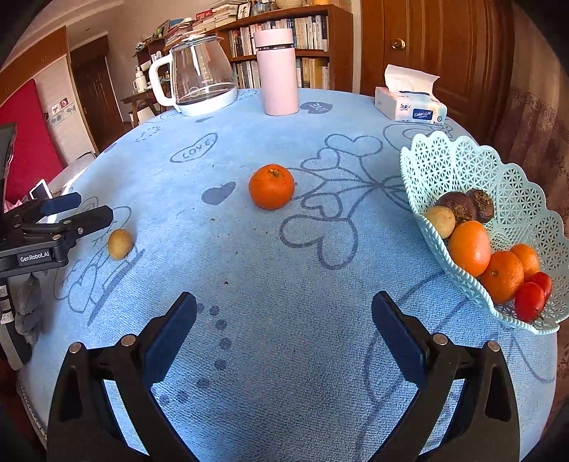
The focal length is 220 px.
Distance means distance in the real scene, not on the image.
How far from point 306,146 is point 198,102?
30.2cm

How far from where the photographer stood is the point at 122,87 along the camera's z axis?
256.7cm

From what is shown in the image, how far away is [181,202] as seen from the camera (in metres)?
0.21

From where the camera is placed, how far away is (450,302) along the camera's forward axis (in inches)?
4.54

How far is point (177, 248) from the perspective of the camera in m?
0.17

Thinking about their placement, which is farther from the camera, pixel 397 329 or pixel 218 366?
pixel 218 366

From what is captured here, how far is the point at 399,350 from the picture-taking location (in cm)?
7.3

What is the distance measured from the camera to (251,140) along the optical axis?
0.924ft

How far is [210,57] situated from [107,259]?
446 millimetres

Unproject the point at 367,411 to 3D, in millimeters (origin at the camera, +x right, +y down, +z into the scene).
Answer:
(46, 96, 81)

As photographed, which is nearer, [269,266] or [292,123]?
[269,266]

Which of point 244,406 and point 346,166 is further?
point 346,166

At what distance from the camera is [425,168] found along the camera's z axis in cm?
17.2

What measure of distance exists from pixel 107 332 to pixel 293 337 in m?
0.14

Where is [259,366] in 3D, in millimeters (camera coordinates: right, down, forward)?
(-13, 75, 106)

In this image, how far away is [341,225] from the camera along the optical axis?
171 millimetres

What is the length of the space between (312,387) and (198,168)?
0.25 m

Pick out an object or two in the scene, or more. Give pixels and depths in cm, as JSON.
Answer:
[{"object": "mint lattice fruit basket", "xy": [459, 160], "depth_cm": 17.4}]
